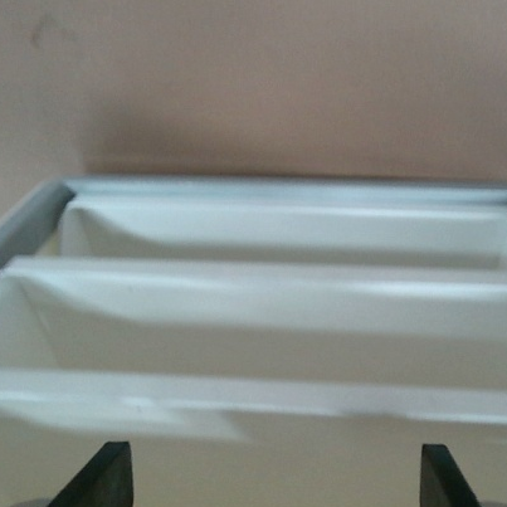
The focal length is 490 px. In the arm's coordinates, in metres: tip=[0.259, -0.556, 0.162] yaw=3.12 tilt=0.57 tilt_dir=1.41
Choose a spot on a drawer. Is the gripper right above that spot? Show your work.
Drawer: pixel (267, 401)
Spot straight below the gripper: (283, 433)
Gap right in the image ≈ -0.004 m
Gap up in the image ≈ 0.019 m
Image right, in the arm's axes = (cos(yaw), sin(yaw)) = (cos(3.12), sin(3.12)) = (-1.000, 0.022)
Image up, in the arm's axes = (-sin(yaw), cos(yaw)) = (-0.022, -1.000)
Move = gap right · image right + gap up · image up = -0.004 · (-1.000, 0.022) + 0.019 · (-0.022, -1.000) = (0.004, -0.019) m
Target = tip + move = (0.259, -0.556) + (0.004, -0.019) = (0.263, -0.575) m
Length of the move = √(0.004² + (-0.019)²) = 0.019 m
Lined up (within 0.02 m)? 0.019 < 0.02, so yes
